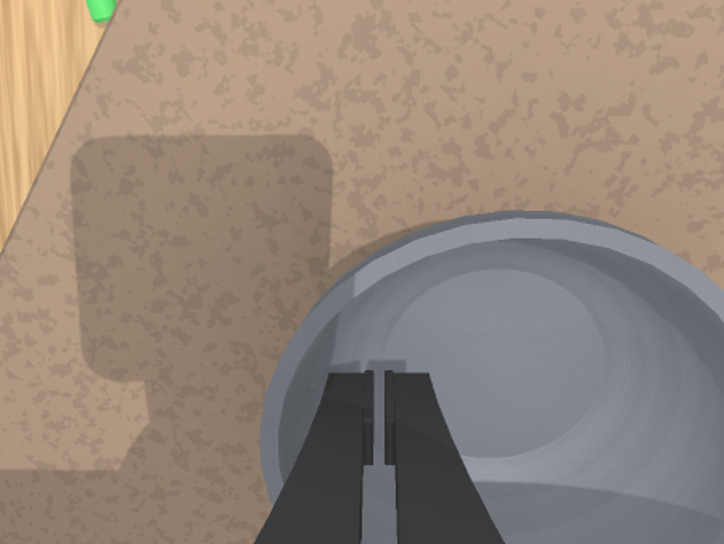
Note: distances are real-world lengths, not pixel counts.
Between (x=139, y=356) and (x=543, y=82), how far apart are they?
0.312ft

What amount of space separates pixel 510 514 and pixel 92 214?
101 mm

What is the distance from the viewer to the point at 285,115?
0.428ft

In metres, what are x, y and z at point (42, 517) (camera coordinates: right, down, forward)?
(-0.072, 0.055, 0.172)

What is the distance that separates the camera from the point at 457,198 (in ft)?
0.45

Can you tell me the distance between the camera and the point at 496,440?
153mm

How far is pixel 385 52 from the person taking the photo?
0.12 meters

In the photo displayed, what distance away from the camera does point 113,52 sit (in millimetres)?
127

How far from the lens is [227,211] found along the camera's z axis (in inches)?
5.46

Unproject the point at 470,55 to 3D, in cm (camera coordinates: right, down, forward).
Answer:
(1.9, -3.7, 12.5)

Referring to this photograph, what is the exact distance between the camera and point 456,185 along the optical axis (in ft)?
0.44

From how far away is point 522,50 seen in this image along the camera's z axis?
4.90 inches
